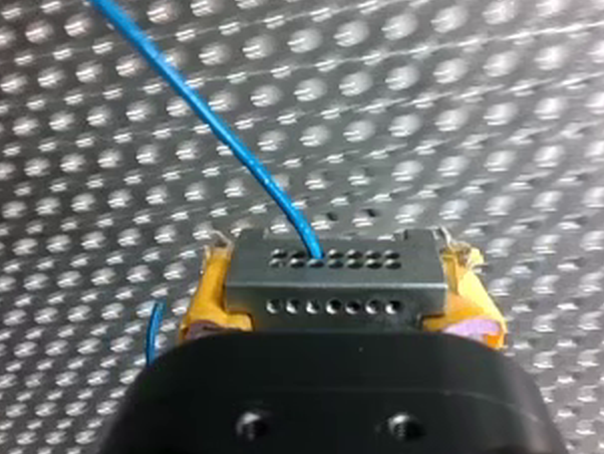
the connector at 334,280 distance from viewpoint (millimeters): 117
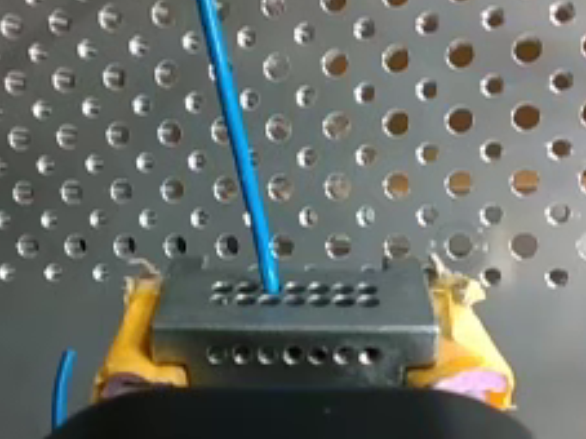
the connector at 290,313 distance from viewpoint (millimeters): 117
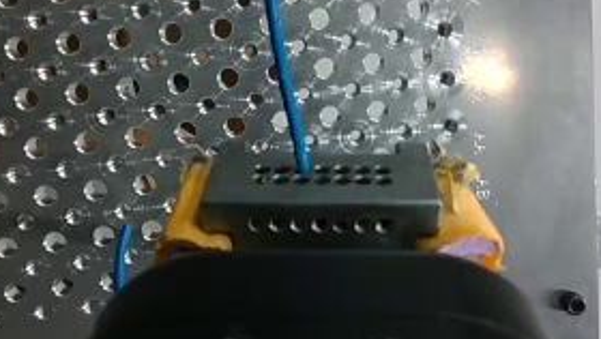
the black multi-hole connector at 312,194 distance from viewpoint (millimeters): 117
